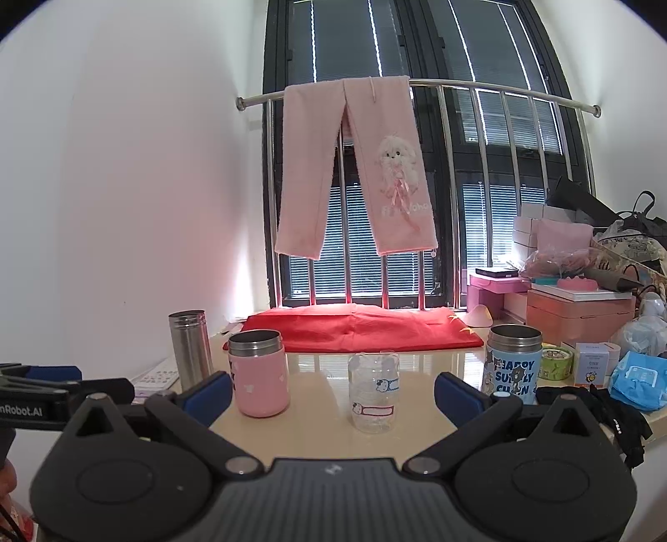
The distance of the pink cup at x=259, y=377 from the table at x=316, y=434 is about 4 inches.
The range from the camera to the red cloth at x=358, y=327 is 33 inches.
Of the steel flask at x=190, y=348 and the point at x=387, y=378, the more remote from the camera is the steel flask at x=190, y=348.
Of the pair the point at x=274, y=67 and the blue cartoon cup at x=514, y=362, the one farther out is the point at x=274, y=67.
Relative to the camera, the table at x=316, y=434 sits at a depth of 15 inches.
